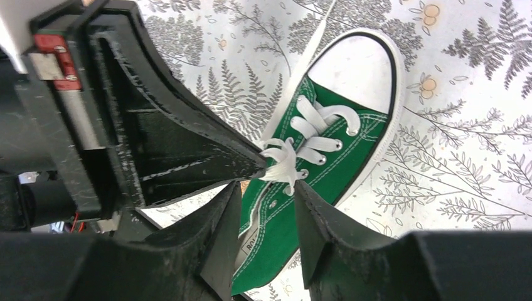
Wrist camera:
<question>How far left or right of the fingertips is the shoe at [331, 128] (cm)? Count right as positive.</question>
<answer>5.0</answer>
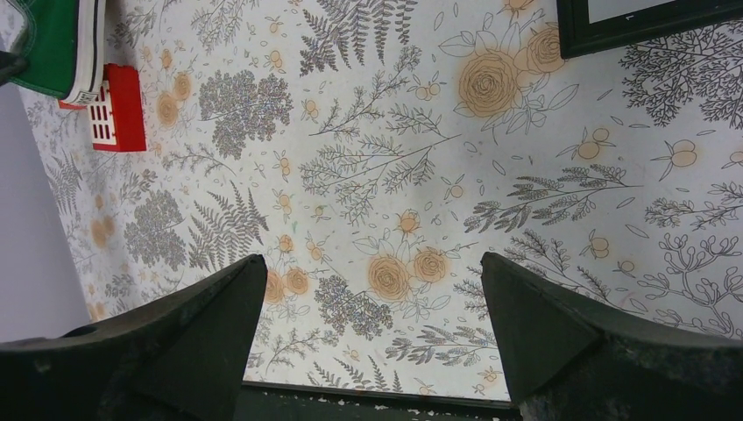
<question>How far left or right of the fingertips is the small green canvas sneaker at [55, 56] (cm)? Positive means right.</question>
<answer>-33.1</answer>
